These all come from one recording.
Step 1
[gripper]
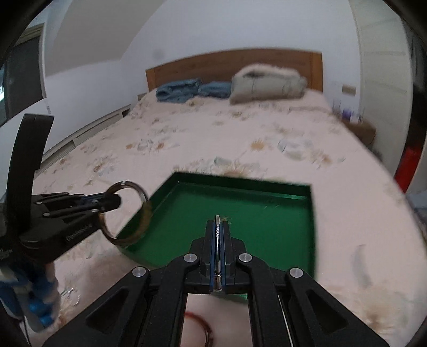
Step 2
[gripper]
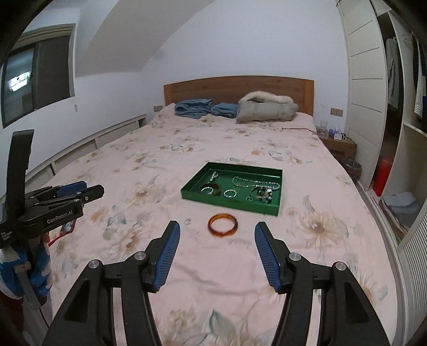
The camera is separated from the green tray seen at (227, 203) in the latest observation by 465 millimetres.
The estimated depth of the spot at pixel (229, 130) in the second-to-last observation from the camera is 642 millimetres.
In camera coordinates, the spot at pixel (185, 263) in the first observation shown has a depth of 73 millimetres.
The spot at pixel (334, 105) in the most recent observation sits 1410 millimetres from the camera.
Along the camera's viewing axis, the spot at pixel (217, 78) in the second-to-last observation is 1381 millimetres out.
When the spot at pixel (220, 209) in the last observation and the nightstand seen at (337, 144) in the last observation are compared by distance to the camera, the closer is the spot at pixel (220, 209) in the last observation.
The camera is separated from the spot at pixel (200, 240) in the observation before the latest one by 99 millimetres.
